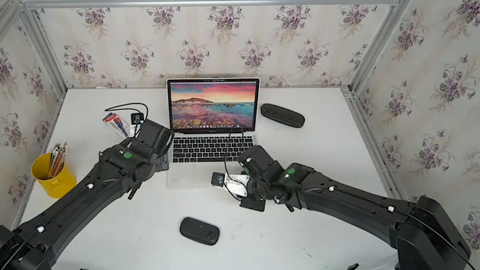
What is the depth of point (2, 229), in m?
0.428
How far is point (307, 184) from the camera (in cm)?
58.2
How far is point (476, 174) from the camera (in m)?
0.773
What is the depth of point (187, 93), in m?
1.006
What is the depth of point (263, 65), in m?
1.204
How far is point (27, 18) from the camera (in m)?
0.985
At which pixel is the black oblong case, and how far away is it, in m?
(287, 116), 1.103 m
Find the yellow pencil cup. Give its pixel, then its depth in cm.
(39, 166), 89.4 cm
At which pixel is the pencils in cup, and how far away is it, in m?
(59, 150), 0.837 m
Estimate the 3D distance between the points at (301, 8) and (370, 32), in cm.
27.1
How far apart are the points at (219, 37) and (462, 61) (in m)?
0.706
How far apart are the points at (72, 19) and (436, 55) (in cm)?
115.0
